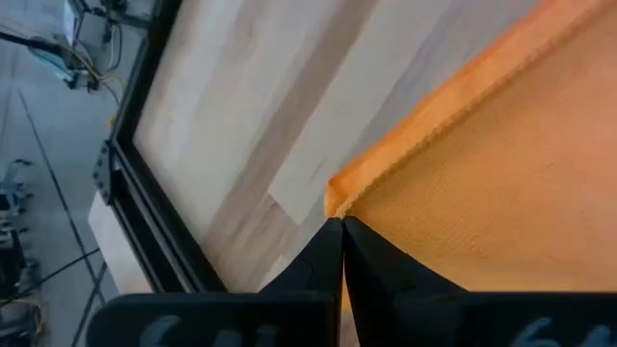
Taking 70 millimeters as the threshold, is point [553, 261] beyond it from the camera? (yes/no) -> yes
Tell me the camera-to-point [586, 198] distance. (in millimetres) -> 145
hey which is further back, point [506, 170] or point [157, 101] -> point [157, 101]
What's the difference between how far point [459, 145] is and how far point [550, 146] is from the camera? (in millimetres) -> 24
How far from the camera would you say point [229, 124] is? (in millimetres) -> 297
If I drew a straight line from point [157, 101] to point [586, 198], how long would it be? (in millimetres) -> 398
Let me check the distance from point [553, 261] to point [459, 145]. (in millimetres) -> 74
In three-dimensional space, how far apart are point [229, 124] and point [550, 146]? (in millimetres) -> 246
